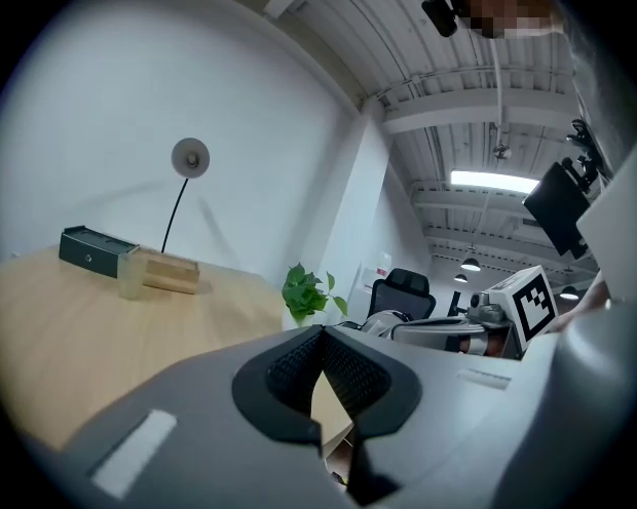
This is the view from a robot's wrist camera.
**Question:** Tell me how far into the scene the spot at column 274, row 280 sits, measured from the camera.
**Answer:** 114.4 cm

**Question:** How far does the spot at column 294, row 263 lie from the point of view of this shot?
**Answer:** 123.3 cm

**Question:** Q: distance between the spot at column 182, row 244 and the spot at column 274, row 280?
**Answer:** 66.2 cm

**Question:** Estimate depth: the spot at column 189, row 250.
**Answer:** 72.6 cm

